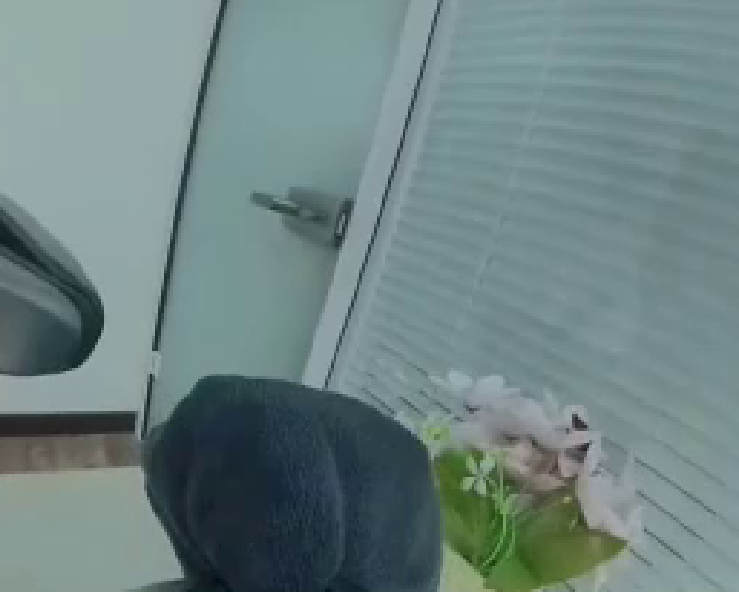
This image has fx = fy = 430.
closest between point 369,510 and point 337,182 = Point 369,510
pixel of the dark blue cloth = 274,458
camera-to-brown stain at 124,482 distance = Brown stain not visible
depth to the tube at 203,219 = No tube visible
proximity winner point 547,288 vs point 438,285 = Point 547,288
